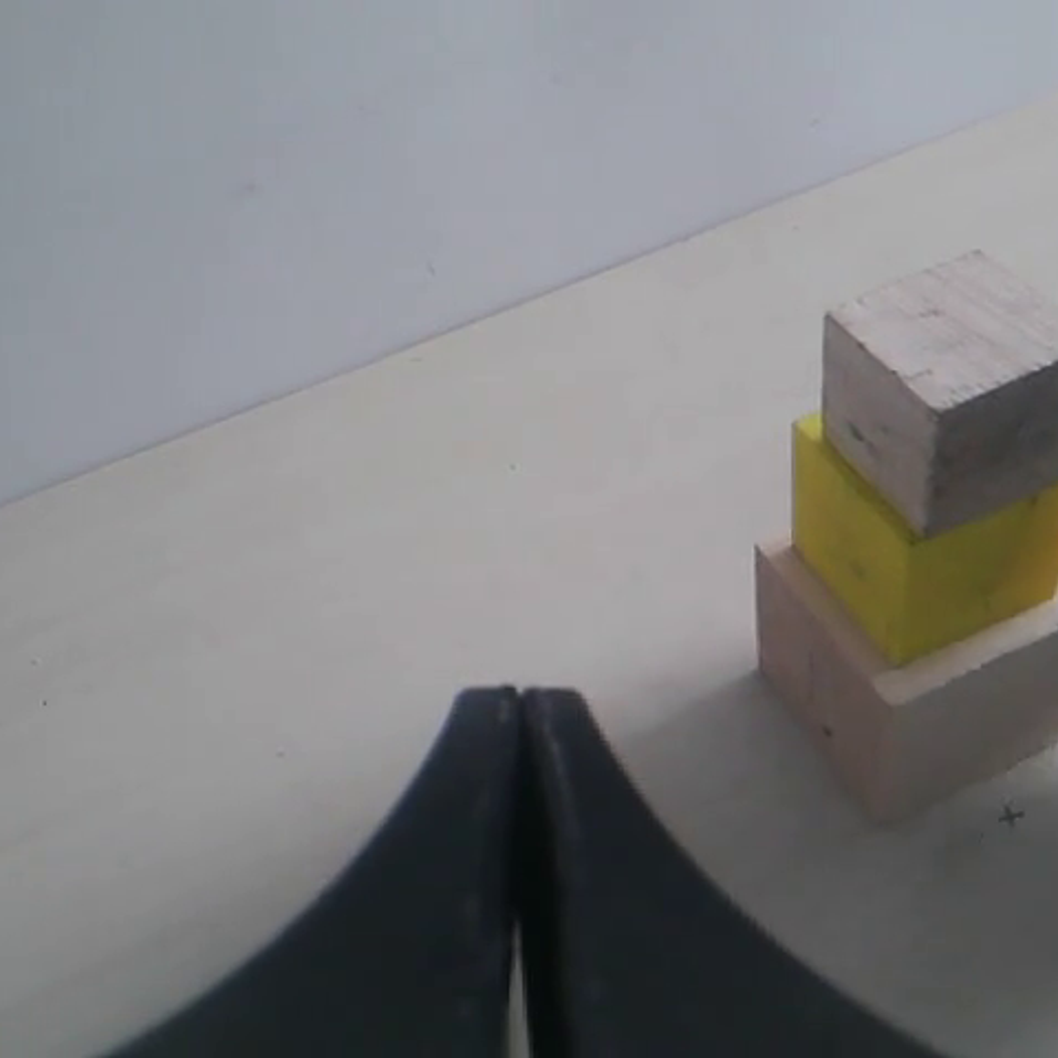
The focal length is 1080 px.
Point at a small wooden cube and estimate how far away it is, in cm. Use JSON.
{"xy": [959, 380], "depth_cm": 27.5}
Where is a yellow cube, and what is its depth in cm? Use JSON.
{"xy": [922, 594], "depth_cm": 32.2}
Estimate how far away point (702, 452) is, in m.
0.536
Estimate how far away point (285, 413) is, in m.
0.612
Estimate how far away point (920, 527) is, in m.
0.302
